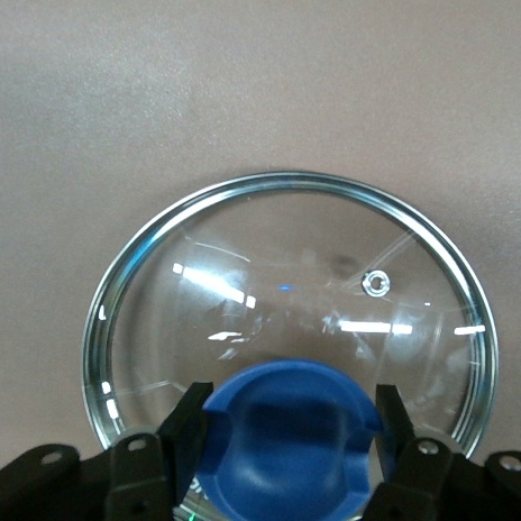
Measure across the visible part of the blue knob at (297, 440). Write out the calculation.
Actual span: about 5.2 cm
Edges: (208, 440), (371, 440)
Span in pixels = 371 - 208 = 163 px
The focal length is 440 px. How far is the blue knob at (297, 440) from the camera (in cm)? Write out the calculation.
Depth = focal length * actual span / span in pixels = 440 * 5.2 / 163 = 14.0 cm
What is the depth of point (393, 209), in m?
0.174
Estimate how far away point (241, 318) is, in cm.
18.2
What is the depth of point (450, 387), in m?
0.186
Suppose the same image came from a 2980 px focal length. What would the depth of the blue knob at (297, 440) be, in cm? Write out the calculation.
Depth = focal length * actual span / span in pixels = 2980 * 5.2 / 163 = 95.1 cm
